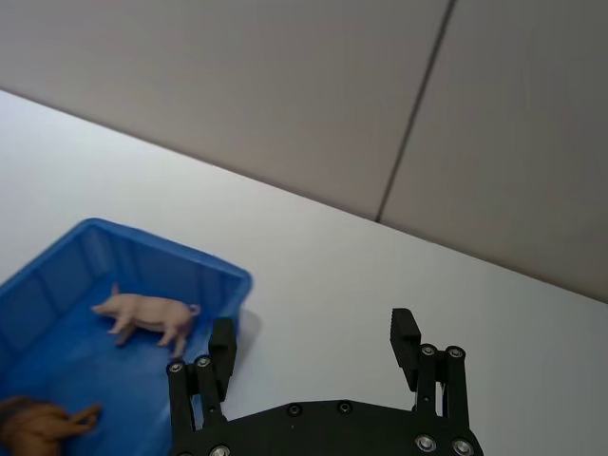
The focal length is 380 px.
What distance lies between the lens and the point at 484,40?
35.6 cm

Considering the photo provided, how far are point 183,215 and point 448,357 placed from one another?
0.408 m

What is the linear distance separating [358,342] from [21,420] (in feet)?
0.924

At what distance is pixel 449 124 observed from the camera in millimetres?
415

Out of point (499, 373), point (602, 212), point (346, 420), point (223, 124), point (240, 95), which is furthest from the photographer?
point (223, 124)

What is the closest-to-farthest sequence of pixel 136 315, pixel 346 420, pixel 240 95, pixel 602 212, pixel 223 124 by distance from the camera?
pixel 346 420 → pixel 136 315 → pixel 602 212 → pixel 240 95 → pixel 223 124

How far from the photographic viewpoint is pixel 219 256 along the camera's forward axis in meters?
0.444

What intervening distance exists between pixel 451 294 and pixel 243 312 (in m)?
0.245

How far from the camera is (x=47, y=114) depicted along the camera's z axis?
0.613m

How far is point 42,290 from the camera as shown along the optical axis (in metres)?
0.322

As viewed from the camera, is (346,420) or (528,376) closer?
(346,420)

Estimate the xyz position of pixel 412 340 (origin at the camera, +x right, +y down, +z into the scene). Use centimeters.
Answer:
(4.6, 4.7, 15.7)

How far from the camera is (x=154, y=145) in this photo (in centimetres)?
59.6

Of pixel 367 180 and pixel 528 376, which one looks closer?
pixel 528 376

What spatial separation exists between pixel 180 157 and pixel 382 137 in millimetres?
312

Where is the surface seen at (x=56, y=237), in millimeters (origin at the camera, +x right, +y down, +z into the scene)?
(-287, 11, 433)

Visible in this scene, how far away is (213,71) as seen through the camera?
49.6 cm

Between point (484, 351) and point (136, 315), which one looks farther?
point (484, 351)

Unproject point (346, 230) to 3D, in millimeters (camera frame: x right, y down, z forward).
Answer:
(59, 3, 504)

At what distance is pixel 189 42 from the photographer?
0.485 m

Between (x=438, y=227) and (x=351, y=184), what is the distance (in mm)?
130

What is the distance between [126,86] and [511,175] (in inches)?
21.68

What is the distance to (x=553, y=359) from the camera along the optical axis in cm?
39.3
